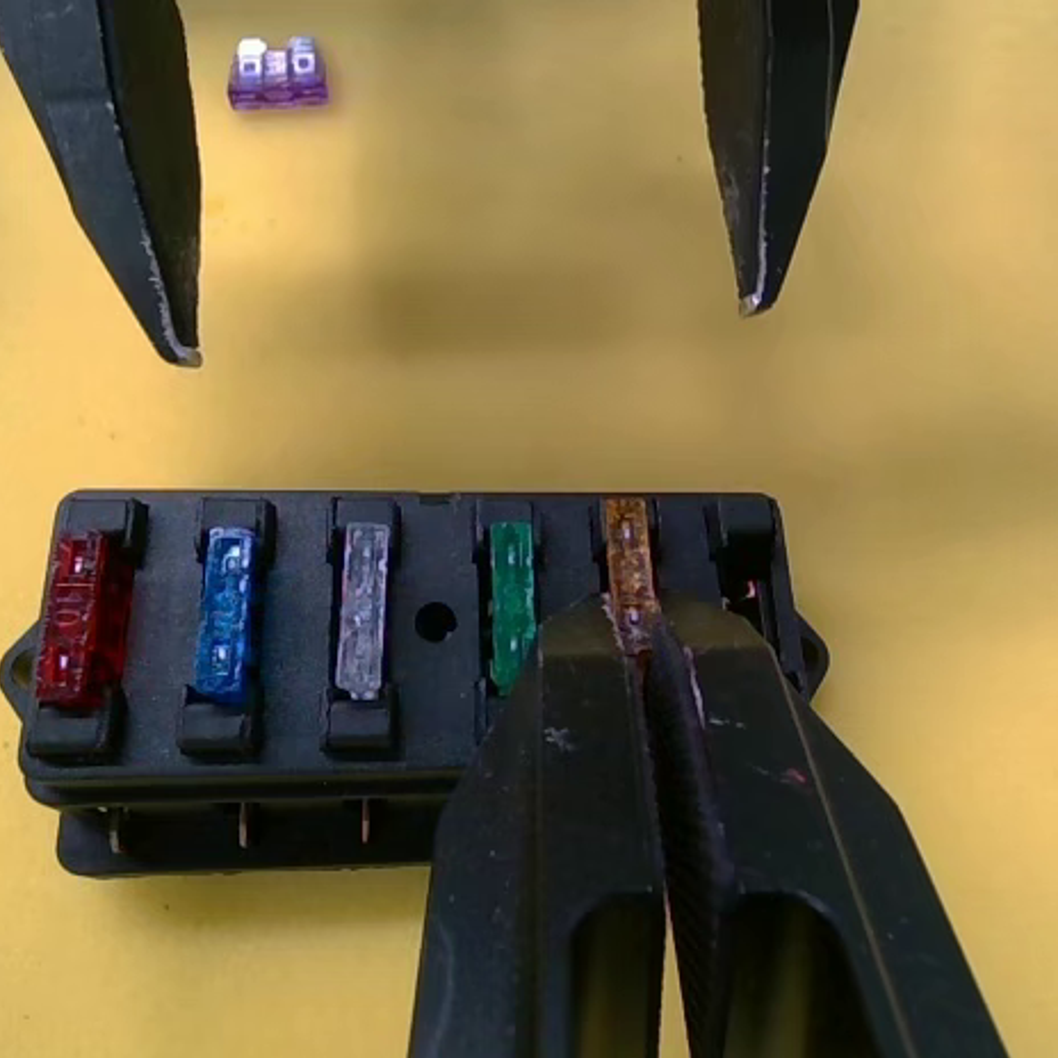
Q1. Sanity check: how long is the purple fuse at pixel column 270, row 78 really?
A. 30 millimeters
B. 16 millimeters
A1. B. 16 millimeters

Q2. What's the length of the vector from the green fuse at pixel column 514, row 575 to the blue fuse at pixel column 229, row 568?
A. 32 millimeters
B. 15 millimeters
A2. A. 32 millimeters

Q3. Range to the blue fuse at pixel column 229, row 568?
A. 99 millimeters
B. 27 millimeters
C. 51 millimeters
D. 191 millimeters
A3. A. 99 millimeters

Q4. Is the purple fuse at pixel column 270, row 78 nearer to the camera than the fuse box at pixel column 256, row 682, or the other way round?
A. the fuse box
B. the purple fuse
A4. A. the fuse box

